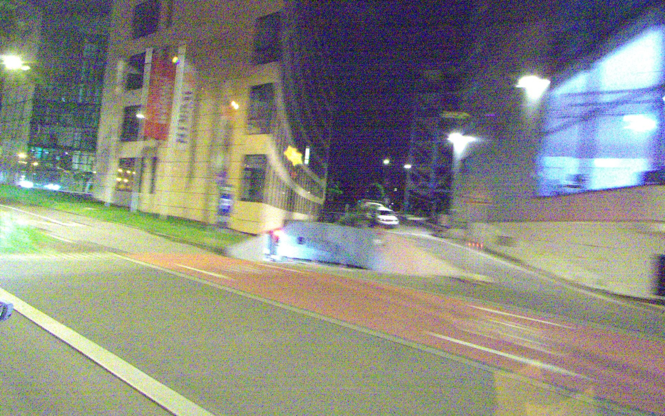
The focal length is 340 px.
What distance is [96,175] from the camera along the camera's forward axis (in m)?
25.3

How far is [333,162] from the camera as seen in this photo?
247 ft

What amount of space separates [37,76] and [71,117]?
39.7m

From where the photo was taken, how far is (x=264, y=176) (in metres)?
16.9

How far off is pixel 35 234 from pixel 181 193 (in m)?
12.0

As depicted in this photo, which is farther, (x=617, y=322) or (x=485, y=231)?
(x=485, y=231)

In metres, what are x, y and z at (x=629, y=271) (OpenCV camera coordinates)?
(15.66, 2.76, 18.14)

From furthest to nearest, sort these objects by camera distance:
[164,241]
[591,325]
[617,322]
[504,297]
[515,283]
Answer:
[164,241] > [515,283] > [504,297] > [617,322] > [591,325]

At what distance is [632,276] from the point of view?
18.1 m

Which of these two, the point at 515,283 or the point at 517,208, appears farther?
the point at 517,208

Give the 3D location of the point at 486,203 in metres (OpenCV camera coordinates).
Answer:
(4.49, -0.40, 10.11)

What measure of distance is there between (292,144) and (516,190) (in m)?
21.4

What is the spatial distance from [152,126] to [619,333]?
19.0 metres

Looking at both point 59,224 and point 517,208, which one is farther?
point 517,208

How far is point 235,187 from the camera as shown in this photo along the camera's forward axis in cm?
1768

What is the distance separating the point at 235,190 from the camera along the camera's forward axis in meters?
17.7

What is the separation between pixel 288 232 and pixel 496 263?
2066 cm

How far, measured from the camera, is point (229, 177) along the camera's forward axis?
707 inches

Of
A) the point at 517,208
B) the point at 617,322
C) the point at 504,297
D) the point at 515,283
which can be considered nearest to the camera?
the point at 617,322

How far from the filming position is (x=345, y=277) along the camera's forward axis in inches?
325

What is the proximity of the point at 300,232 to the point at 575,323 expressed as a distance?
25.9 meters

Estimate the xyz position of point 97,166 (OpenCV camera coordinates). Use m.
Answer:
(-17.52, -3.64, 25.34)

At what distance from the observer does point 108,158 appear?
24.6m
